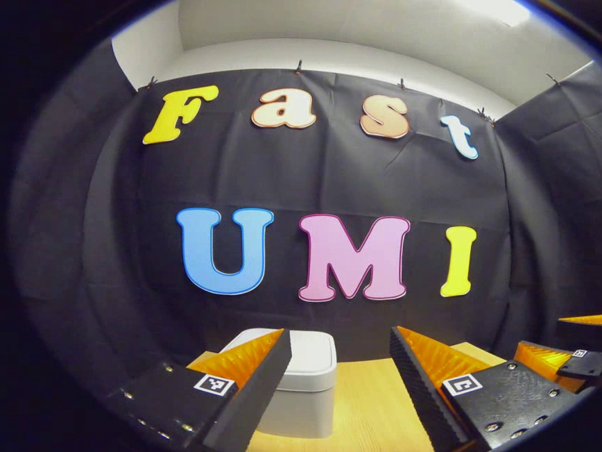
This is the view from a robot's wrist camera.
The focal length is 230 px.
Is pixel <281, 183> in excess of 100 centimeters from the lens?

No

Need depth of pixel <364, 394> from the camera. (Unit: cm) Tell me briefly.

The estimated depth of pixel <364, 394> from the camera is 47.0 centimeters.

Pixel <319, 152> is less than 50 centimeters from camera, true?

No

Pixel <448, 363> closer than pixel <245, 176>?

Yes

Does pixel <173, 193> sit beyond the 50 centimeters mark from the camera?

Yes

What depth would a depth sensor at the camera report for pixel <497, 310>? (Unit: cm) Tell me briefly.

The estimated depth of pixel <497, 310> from the camera is 64.6 centimeters.

